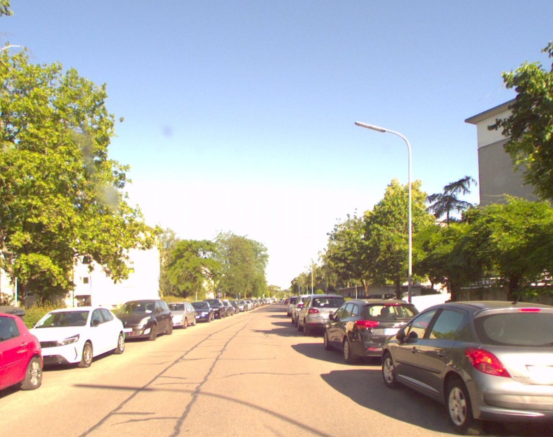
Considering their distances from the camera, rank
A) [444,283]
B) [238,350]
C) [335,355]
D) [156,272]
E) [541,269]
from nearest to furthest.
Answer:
[335,355] → [238,350] → [541,269] → [444,283] → [156,272]

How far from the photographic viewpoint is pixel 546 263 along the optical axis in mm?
14609

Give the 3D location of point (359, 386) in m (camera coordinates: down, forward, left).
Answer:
(2.89, 7.56, -1.41)

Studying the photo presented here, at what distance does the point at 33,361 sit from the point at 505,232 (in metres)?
15.6

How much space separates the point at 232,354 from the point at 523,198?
489 inches

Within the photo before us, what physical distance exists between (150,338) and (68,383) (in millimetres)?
8383

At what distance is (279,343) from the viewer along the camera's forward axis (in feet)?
48.1

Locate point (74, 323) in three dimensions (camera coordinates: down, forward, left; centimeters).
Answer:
(259, 1056, 512)

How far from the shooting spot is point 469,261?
1847 centimetres

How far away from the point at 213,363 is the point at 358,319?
11.4 feet

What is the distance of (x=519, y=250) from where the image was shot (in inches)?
628

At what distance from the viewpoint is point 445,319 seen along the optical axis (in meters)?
5.70

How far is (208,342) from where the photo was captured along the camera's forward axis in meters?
15.3

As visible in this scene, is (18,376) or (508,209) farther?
(508,209)

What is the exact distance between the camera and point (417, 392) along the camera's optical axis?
6.30 m

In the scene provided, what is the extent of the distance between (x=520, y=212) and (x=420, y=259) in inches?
224

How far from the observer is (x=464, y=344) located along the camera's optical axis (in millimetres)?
5078

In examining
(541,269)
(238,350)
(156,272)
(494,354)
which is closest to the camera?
(494,354)

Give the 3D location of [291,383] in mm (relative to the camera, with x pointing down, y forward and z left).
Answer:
(2952, 7791, -262)

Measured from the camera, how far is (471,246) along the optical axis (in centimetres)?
1751

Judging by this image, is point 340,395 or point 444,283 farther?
point 444,283

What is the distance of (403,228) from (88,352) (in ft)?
65.0

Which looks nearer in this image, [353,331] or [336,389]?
[336,389]
